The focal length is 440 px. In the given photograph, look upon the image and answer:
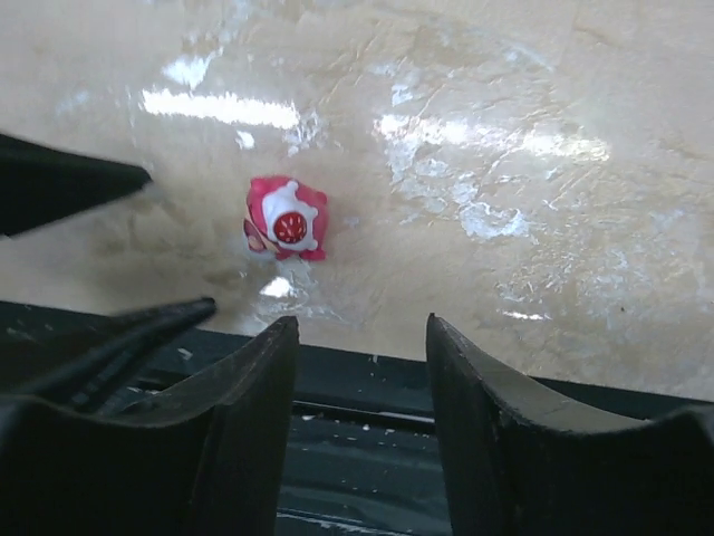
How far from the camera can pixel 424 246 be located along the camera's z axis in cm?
23.3

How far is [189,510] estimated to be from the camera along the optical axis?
0.208 feet

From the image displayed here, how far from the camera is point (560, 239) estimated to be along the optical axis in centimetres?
22.6

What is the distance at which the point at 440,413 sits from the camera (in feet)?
0.40

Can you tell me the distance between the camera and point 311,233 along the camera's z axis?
18.9cm

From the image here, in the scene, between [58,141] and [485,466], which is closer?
[485,466]

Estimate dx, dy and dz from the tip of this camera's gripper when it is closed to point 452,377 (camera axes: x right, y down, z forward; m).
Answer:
(0.022, 0.007, -0.043)

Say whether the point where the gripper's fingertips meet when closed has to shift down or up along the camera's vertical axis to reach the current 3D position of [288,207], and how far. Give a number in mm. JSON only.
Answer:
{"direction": "up", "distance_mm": 45}

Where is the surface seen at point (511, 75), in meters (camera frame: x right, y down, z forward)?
(0.072, -0.099, 0.217)

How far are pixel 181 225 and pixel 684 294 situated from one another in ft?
0.89

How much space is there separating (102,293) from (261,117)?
0.14 meters

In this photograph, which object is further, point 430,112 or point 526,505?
point 430,112

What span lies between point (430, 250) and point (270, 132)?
105mm

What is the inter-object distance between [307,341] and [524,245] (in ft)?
0.42

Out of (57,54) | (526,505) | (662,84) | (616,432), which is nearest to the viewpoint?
(616,432)

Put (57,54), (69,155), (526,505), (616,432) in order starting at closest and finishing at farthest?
(616,432), (526,505), (69,155), (57,54)

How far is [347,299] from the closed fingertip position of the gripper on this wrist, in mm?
92

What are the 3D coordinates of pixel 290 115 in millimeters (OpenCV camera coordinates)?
(-40, -84, 230)

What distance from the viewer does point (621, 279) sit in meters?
0.23

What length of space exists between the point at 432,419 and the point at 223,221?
0.16 meters

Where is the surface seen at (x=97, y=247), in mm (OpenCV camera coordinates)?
(-155, -16, 251)

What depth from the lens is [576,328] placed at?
0.23 m

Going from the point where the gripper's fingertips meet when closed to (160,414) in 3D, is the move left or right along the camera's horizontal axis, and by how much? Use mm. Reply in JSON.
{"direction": "left", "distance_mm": 31}

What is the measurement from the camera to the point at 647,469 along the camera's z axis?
0.04m

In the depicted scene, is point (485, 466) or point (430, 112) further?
point (430, 112)

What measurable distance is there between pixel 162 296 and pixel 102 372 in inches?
3.66

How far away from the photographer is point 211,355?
25.5cm
